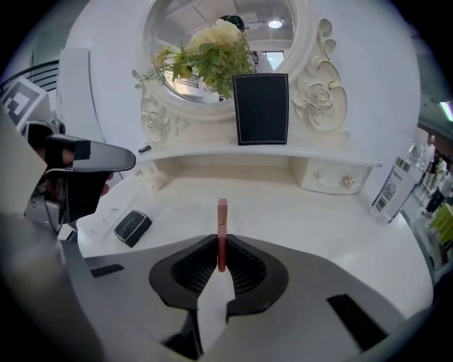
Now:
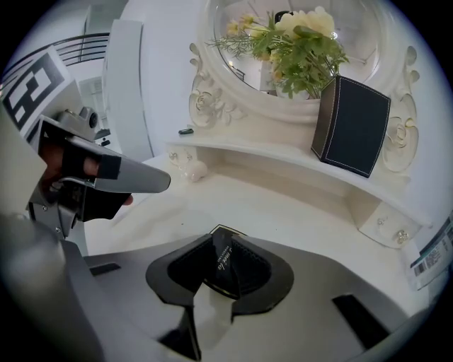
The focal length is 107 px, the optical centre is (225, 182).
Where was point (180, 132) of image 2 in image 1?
[139, 151]
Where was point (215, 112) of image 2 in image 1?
[164, 127]
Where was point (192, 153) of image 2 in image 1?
[153, 166]
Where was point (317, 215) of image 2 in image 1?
[257, 186]
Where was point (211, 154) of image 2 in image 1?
[169, 163]
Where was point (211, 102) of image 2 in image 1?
[159, 119]
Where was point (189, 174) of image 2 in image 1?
[152, 184]
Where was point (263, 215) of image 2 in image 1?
[211, 197]
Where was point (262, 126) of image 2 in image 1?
[203, 130]
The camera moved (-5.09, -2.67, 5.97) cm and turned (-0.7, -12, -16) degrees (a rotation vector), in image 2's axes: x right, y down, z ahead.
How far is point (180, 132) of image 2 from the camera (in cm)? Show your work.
Same point in image 1: (139, 151)
Lens distortion: too large to triangulate
Depth by eye ≈ 34.2 cm
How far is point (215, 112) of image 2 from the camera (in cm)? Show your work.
Same point in image 1: (164, 127)
Lens distortion: too large to triangulate
Depth by eye ≈ 29.4 cm
